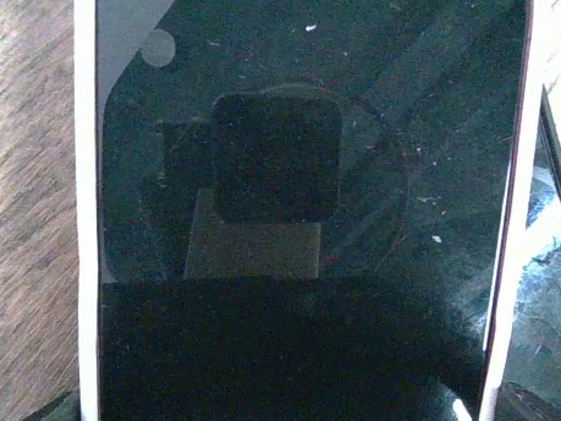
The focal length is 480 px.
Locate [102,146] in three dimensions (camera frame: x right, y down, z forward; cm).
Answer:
(-2.8, -1.0, 7.5)

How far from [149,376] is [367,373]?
0.123ft

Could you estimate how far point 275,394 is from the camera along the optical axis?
0.081m

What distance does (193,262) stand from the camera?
0.078 metres

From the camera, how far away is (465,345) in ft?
0.275

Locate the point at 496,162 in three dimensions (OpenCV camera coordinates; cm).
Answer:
(3.7, -0.8, 8.1)

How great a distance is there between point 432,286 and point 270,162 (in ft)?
0.116

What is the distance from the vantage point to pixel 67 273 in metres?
0.094

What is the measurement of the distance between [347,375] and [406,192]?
3.3 cm

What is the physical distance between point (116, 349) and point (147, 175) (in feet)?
0.095

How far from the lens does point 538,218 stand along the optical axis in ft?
0.342

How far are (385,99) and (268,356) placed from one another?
0.047m

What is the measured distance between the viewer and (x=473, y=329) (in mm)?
84

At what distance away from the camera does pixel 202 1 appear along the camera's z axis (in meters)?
0.074

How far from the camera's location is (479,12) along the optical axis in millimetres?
78

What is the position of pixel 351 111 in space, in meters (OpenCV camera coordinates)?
(0.011, -0.016, 0.078)

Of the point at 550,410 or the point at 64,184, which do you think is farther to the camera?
the point at 64,184

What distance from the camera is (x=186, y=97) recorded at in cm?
7.5

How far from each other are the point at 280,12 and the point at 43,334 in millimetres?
74
